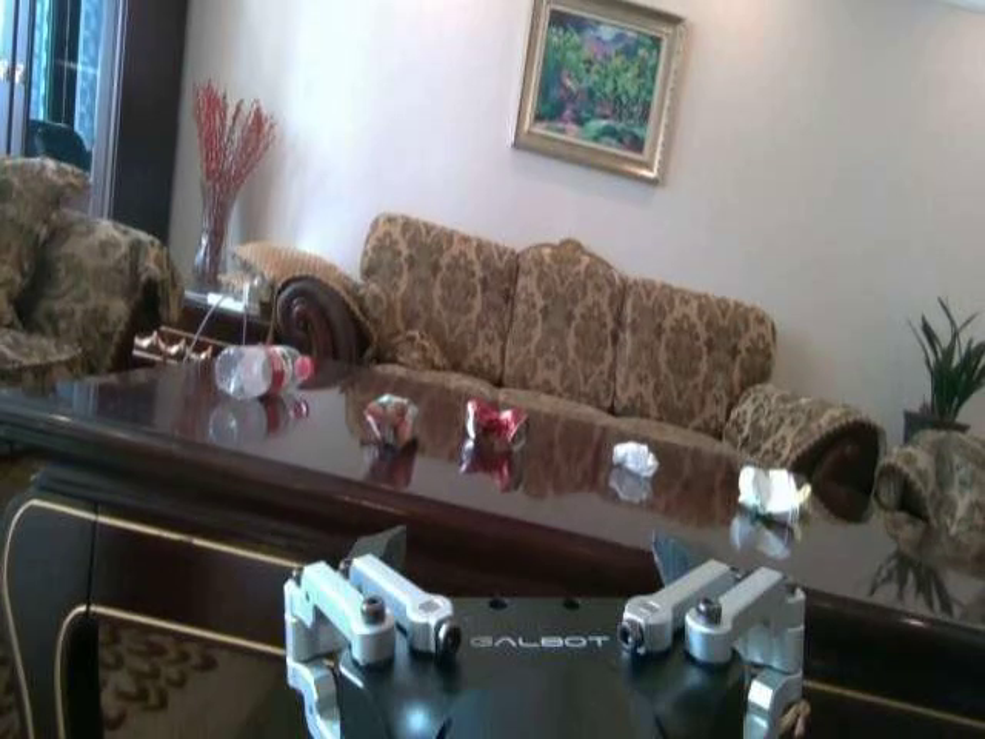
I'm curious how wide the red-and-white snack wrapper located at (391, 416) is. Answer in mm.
73 mm

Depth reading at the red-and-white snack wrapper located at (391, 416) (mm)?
714 mm

